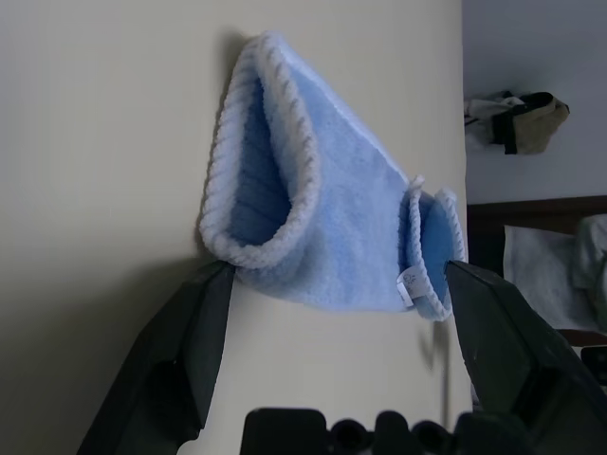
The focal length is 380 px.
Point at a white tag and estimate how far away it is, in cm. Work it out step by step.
Position in the image: (410, 283)
Opposite edges: (405, 271), (417, 296)
Size in the image = √((417 − 405)² + (296 − 271)²) = 28 px
Real size ≈ 2.1 cm
Distance = focal length × real size ÷ size in the image = 380 × 2.1 ÷ 28 = 28.5 cm
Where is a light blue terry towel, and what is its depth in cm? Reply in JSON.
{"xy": [340, 222], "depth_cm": 18.6}
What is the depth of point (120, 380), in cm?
7.1
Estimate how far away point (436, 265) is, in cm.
29.2
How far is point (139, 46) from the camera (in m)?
0.108
